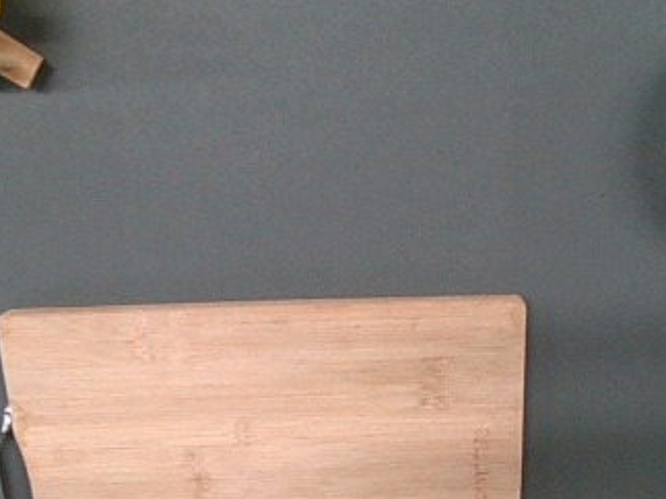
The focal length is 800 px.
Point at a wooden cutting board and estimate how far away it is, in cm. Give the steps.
Pixel: (258, 469)
Edge pixels: (29, 475), (519, 463)
Apparent size = sqrt((519 - 29)^2 + (475 - 463)^2) = 490 px
Actual size: about 32.3 cm
Distance = focal length * actual size / apparent size = 800 * 32.3 / 490 = 52.7 cm
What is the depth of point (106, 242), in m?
0.494
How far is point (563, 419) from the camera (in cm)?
52.8
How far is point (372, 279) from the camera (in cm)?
50.1
